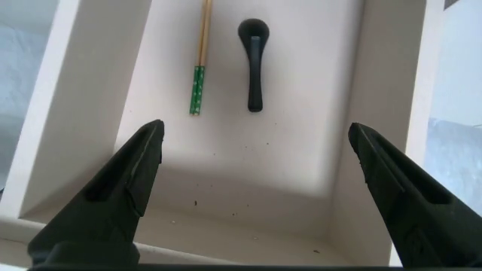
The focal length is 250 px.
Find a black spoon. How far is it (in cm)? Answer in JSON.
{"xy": [253, 30], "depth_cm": 36.0}
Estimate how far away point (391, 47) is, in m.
0.294
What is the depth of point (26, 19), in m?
0.603
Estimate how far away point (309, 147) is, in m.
0.367
